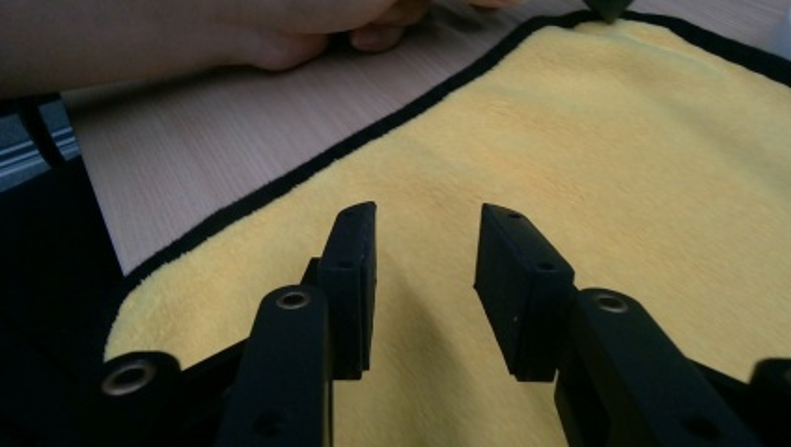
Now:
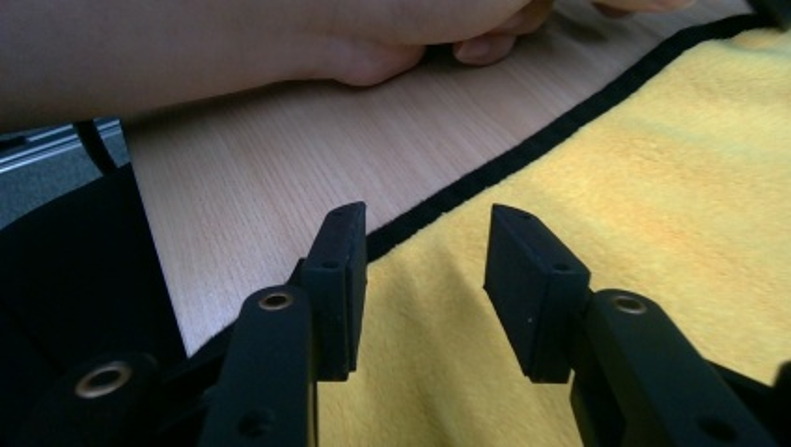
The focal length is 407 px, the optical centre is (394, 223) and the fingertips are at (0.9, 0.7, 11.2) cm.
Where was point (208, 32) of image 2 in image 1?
[135, 23]
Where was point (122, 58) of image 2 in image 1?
[60, 44]
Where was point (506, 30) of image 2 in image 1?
[390, 22]
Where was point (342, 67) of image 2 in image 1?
[253, 53]
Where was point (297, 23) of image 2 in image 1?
[209, 14]
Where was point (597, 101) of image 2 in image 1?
[467, 73]
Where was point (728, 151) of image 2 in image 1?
[561, 106]
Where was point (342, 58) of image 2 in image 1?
[252, 45]
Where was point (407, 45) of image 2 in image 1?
[305, 34]
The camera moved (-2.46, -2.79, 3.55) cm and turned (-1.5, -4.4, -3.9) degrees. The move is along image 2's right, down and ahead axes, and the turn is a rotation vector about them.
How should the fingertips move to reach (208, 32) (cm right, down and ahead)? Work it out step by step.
Same point in image 1: (135, 23)
Lens distortion: small, but the point shifts too little to triangulate reliably
Estimated depth ≈ 12.9 cm
Right of the camera = (x − centre x) × depth / focal length = (208 − 394) × 12.9 / 407 = -5.9 cm
Down from the camera = (y − centre y) × depth / focal length = (32 − 223) × 12.9 / 407 = -6.1 cm
Offset = (right, down, depth) − fingertips = (-5.9, -6.1, 12.9) − (0.9, 0.7, 11.2) = (-6.8, -6.8, 1.7) cm
Is that point where the fingertips would close? no
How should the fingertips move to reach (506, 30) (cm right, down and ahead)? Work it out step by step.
Same point in image 1: (390, 22)
Lens distortion: small
Corrected for the turn = (390, 22) rotated by (1.5, 4.4, 3.9) degrees = (436, 9)
Disparity in x = 436 − 506 = -70 px
Pixels from centre = 436 − 394 = 42 px
Depth = (focal length × move right − pixels from centre × move ahead) / disparity = (407 × (-2.46) − 42 × 3.55) / (-70) = (-1001.22 − 149.1) / (-70) = -1150.32 / (-70) = 16.4 cm
Right of the camera = (x − centre x) × depth / focal length = (506 − 394) × 16.4 / 407 = 4.5 cm
Down from the camera = (y − centre y) × depth / focal length = (30 − 223) × 16.4 / 407 = -7.8 cm
Offset = (right, down, depth) − fingertips = (4.5, -7.8, 16.4) − (0.9, 0.7, 11.2) = (3.6, -8.5, 5.2) cm
Is that point where the fingertips would close? no
